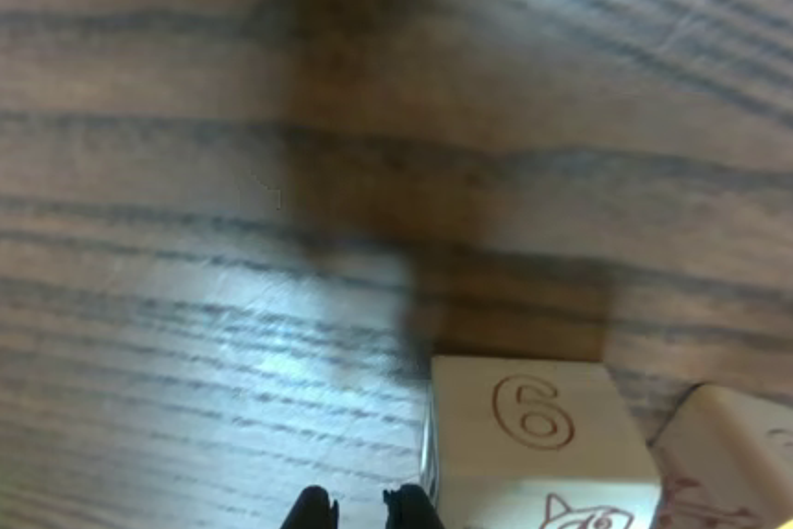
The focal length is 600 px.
Which direction, left or right, would you tug the reddish-brown drawing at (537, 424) to get it nearer the middle of the image?

Left.

To push the reddish-brown drawing off the nearer of the photo's left and right edges, which side of it do I poke, right or left?

Left.

